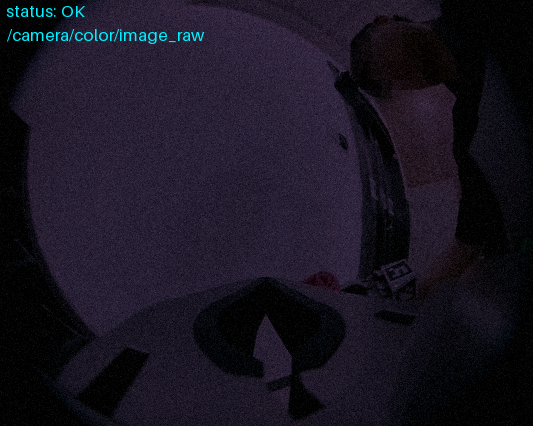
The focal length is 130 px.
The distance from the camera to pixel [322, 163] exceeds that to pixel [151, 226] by 27.6 centimeters.
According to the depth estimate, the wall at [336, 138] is 60.7 centimeters from the camera.
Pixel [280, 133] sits 43.6 centimeters from the camera.
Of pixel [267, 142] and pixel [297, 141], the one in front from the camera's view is pixel [267, 142].
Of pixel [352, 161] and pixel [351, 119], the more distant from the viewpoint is pixel [351, 119].
